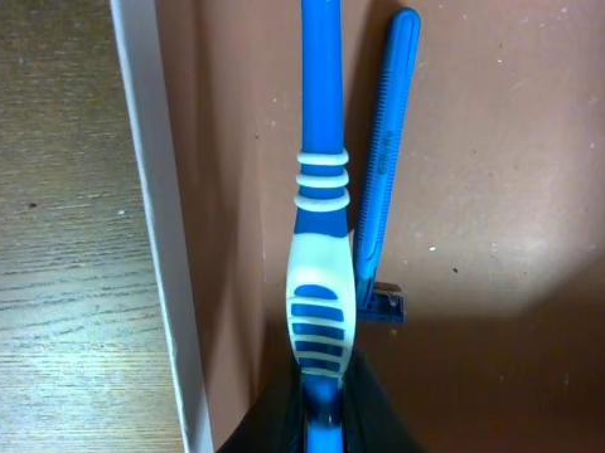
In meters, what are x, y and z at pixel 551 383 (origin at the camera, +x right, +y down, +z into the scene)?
(0.116, 0.073, 0.182)

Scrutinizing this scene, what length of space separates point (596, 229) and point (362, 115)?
10.5 centimetres

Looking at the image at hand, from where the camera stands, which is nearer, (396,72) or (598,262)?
(396,72)

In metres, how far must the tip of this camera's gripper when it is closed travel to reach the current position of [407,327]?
0.093

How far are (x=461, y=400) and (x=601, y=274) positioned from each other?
84 mm

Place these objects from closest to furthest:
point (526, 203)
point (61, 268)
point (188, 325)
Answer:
point (188, 325)
point (526, 203)
point (61, 268)

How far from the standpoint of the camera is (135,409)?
0.207m

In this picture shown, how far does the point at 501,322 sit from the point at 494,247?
37mm

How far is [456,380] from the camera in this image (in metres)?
0.186

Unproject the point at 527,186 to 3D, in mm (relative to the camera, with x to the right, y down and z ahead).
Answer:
(87, -15, 152)

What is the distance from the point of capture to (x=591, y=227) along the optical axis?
155 mm

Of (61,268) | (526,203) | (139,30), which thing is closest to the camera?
(139,30)

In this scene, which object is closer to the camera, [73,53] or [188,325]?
[188,325]

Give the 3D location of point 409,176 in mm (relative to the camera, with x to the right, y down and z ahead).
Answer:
(41, -19, 155)

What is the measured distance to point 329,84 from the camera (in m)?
0.071

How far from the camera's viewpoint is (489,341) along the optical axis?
177 millimetres

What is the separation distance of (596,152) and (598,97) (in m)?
0.020

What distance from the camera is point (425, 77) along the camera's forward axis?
0.143 m

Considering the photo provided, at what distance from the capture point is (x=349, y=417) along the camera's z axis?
69 millimetres

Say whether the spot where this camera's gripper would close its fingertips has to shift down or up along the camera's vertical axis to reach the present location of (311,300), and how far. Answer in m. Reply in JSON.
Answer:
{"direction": "up", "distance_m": 0.020}

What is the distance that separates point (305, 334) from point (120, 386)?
162 millimetres

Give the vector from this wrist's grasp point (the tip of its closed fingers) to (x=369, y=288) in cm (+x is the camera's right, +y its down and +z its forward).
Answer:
(2.2, -0.9, 7.0)

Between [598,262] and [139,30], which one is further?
[598,262]

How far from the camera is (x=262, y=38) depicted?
0.465 ft

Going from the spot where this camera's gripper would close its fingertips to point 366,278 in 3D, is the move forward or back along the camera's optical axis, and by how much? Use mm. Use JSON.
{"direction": "forward", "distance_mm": 66}

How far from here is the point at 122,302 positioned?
185mm

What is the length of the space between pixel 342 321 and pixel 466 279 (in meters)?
0.110
